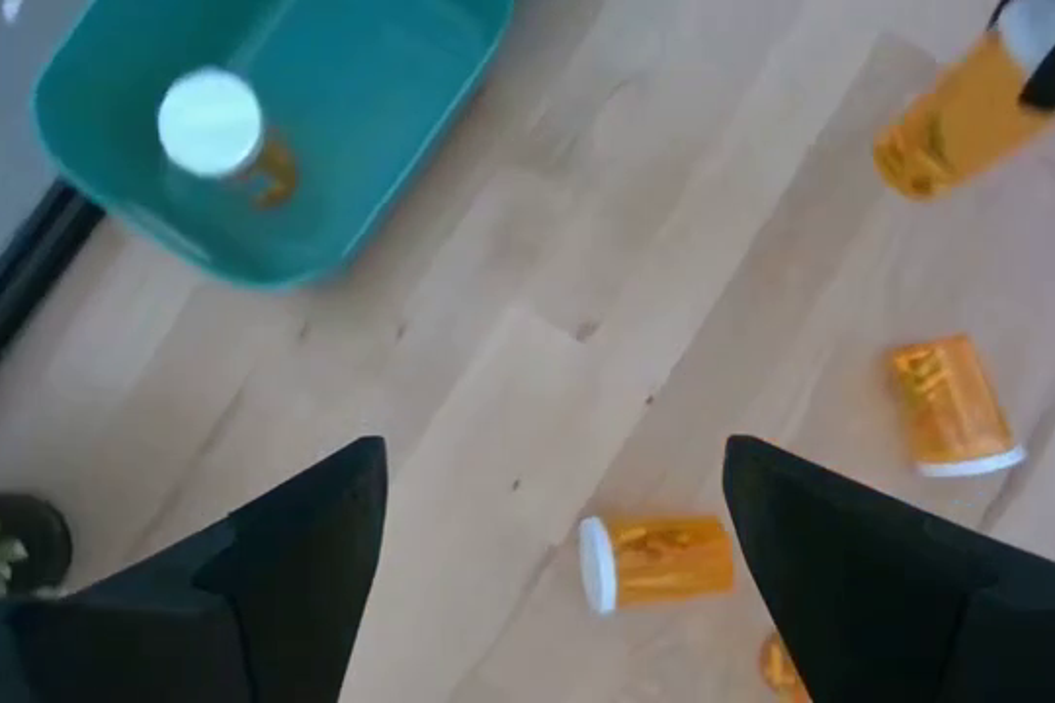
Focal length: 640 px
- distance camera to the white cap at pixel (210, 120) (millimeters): 272
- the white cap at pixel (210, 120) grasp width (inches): 2
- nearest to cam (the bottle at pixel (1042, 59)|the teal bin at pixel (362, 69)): bottle
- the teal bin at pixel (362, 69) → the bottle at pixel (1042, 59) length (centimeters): 30
